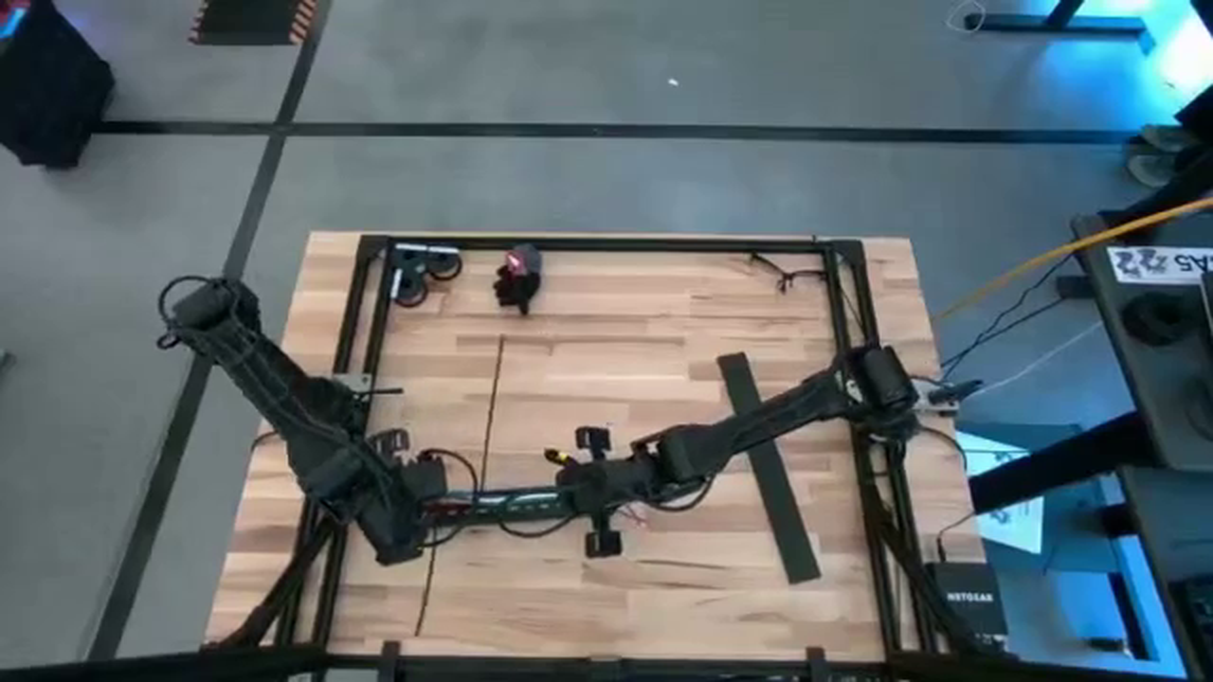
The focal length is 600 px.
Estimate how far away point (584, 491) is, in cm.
73.8
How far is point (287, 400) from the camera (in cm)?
66.1
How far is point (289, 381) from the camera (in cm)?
84.1
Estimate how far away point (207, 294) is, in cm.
70.3
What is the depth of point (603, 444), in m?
0.884
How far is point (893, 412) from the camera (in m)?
0.679
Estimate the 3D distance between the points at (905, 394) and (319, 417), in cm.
79.7
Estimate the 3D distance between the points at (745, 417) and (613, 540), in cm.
26.9
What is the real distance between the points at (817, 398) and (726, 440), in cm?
11.6
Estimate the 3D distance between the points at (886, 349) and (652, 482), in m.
0.317
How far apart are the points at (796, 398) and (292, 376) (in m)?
0.672
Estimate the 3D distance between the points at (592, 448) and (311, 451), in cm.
36.9
